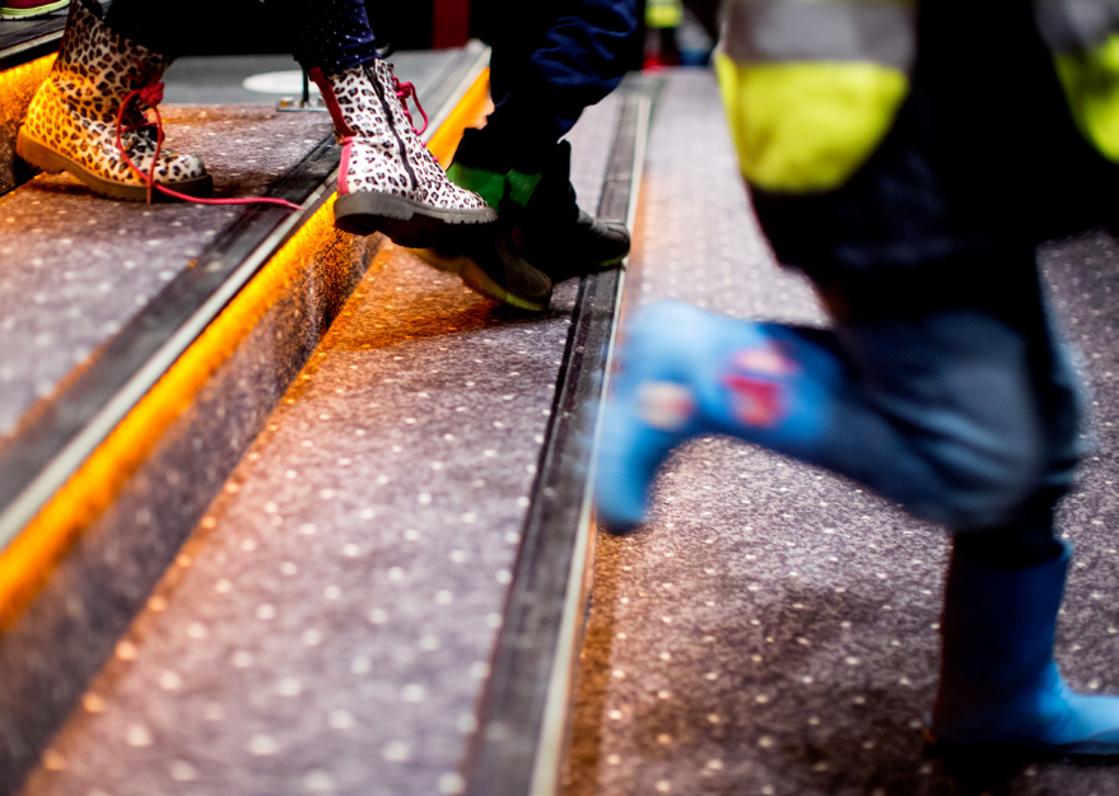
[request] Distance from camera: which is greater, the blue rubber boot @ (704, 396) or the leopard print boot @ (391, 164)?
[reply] the leopard print boot
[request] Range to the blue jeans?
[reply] ~1.06 meters
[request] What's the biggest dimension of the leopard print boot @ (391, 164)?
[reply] ~0.20 meters
